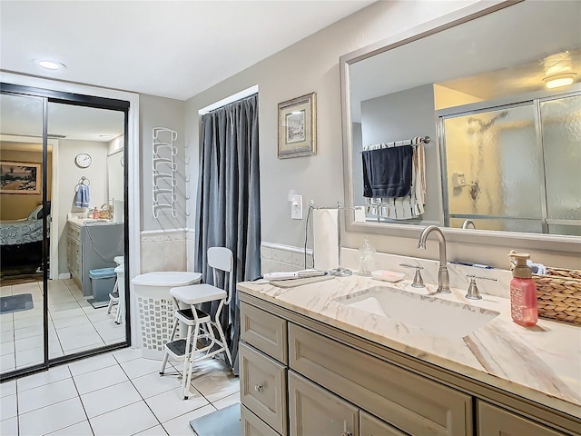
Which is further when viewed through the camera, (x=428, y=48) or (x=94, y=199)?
(x=94, y=199)

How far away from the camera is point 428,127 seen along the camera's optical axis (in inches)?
58.5

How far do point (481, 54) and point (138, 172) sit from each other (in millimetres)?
2662

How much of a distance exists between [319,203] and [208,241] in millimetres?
1316

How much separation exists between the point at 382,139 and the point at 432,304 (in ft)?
2.64

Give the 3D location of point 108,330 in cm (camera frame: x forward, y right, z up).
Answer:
(308, -162, -100)

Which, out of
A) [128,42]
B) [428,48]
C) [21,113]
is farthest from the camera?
[21,113]

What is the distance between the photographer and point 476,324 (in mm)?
1132

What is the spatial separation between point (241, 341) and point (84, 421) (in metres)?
1.28

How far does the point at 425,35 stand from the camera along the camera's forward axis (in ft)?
4.82

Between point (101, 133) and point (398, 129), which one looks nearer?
point (398, 129)

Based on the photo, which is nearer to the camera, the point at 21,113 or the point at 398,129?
the point at 398,129

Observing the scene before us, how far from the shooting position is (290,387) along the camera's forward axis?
4.15ft

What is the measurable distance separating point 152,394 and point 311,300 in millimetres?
1661

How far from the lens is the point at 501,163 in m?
1.27

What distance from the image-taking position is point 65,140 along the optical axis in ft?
9.23

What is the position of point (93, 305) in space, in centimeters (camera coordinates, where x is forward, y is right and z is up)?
(305, -173, -77)

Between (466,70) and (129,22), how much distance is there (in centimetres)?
166

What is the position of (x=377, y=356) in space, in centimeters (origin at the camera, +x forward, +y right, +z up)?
(96, 24, -38)

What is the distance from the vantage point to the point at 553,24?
3.75 ft

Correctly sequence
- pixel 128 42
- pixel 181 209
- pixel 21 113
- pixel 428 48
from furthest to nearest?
pixel 181 209, pixel 21 113, pixel 128 42, pixel 428 48

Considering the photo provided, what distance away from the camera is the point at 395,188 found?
5.34 feet

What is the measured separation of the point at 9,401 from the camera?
2229mm
